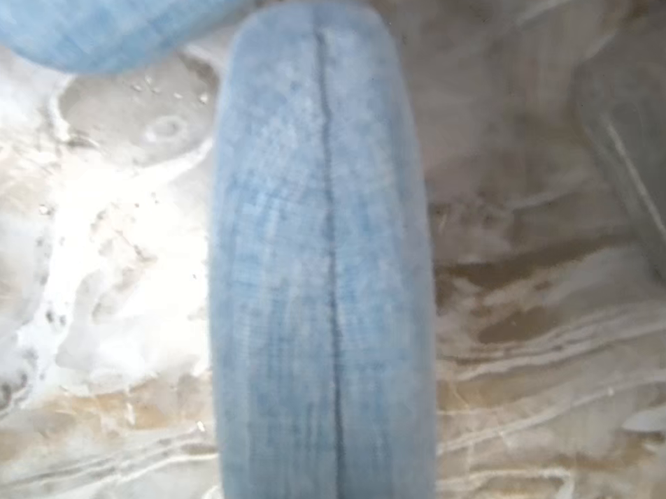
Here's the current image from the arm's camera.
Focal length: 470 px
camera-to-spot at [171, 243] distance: 0.11 meters
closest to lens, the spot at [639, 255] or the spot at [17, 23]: the spot at [17, 23]
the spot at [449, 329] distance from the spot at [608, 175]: 0.05 meters
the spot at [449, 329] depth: 0.12 meters
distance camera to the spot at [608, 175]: 0.10 meters
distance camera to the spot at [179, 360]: 0.12 meters
